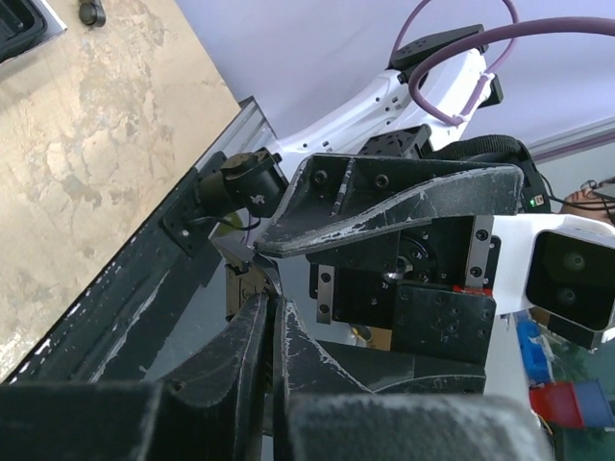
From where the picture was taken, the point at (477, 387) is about 21.0 centimetres away.
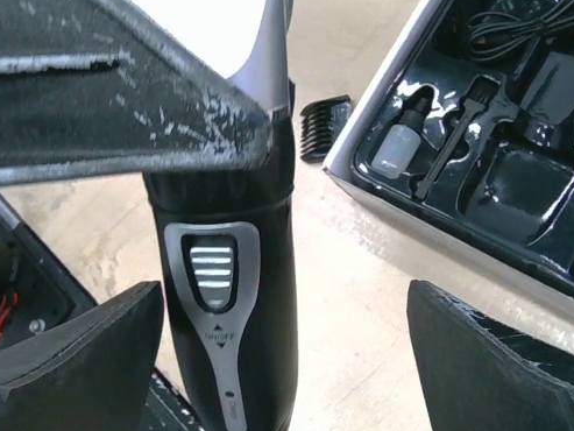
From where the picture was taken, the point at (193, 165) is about 10.8 centimetres away.
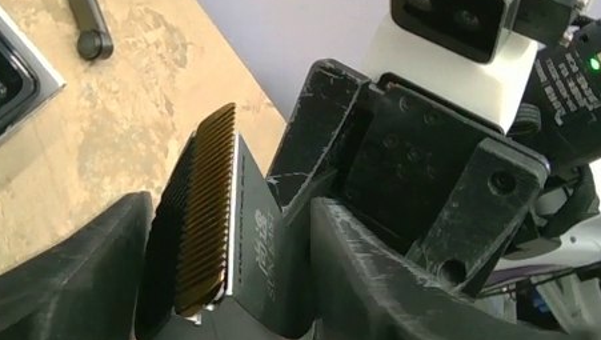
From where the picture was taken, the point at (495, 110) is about 20.5 centimetres away.
